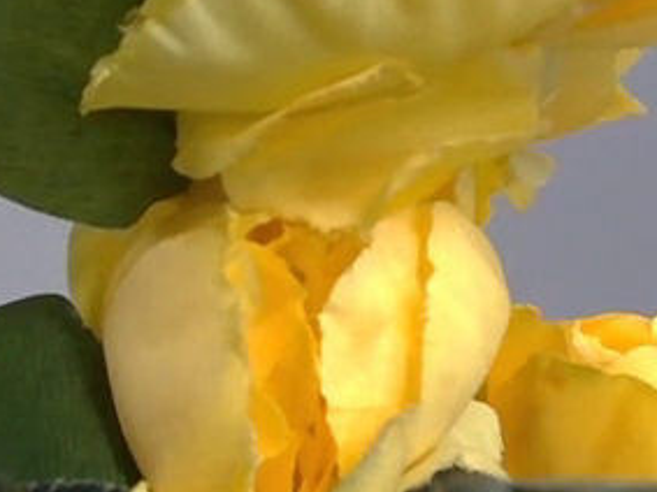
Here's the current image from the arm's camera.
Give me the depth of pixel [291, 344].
approximately 8.2 cm

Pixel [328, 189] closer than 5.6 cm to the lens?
no

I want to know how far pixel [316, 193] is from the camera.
approximately 8.3 cm

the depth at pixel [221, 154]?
approximately 8.1 cm

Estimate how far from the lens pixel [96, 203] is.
approximately 9.0 cm

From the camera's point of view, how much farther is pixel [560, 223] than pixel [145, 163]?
approximately 39.4 cm

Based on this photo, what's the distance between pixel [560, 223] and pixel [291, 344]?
approximately 41.7 cm

